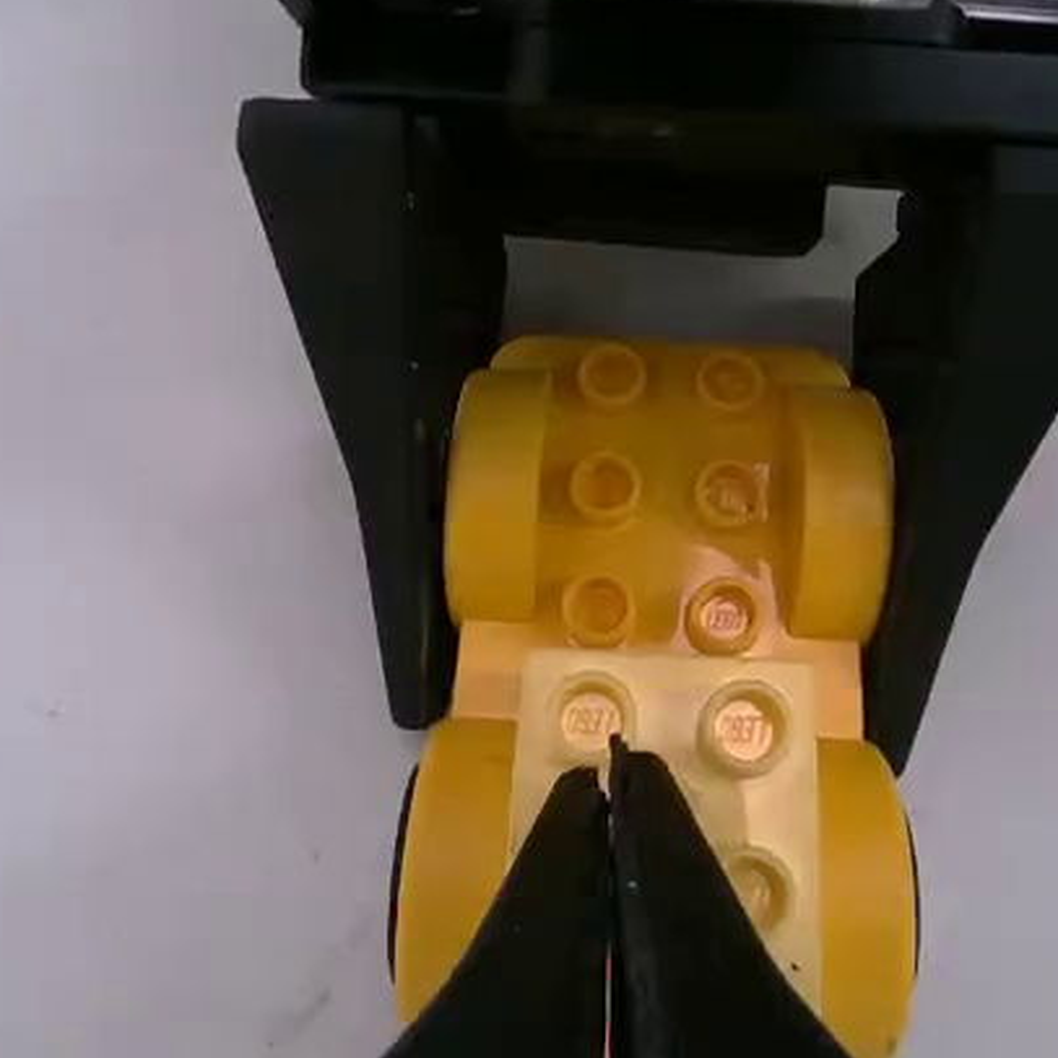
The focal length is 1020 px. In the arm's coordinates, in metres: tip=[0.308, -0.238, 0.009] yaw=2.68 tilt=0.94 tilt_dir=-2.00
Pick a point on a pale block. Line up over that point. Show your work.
Pale block: pixel (671, 723)
Where the gripper would land: (627, 866)
Gap right in the image ≈ 0.006 m
Gap up in the image ≈ 0.012 m
Image right, in the arm's axes = (cos(yaw), sin(yaw)) = (cos(2.68), sin(2.68)) = (-0.895, 0.445)
Image up, in the arm's axes = (-sin(yaw), cos(yaw)) = (-0.445, -0.895)
Move = gap right × image right + gap up × image up = 0.006 × (-0.895, 0.445) + 0.012 × (-0.445, -0.895) = (-0.011, -0.008) m
Target = tip + move = (0.308, -0.238) + (-0.011, -0.008) = (0.297, -0.246) m
Length of the move = √((-0.011)² + (-0.008)²) = 0.014 m
Lined up already (within 0.02 m)? 0.014 < 0.02, so yes
